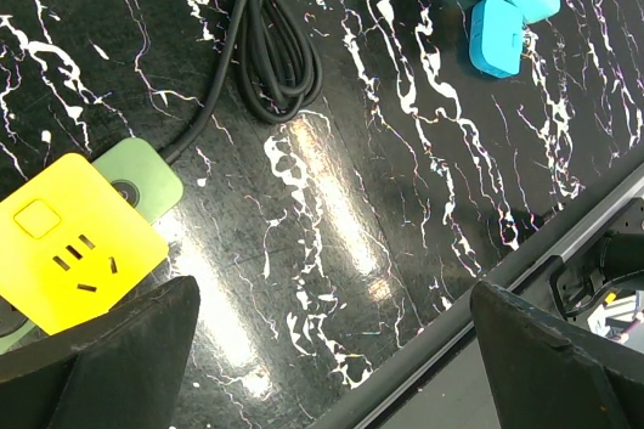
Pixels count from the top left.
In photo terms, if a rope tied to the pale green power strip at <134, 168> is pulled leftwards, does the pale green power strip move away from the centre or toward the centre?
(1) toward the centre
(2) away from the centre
2
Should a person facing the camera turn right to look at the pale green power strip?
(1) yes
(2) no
1
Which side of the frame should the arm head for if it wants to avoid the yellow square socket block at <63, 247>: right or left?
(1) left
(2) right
2
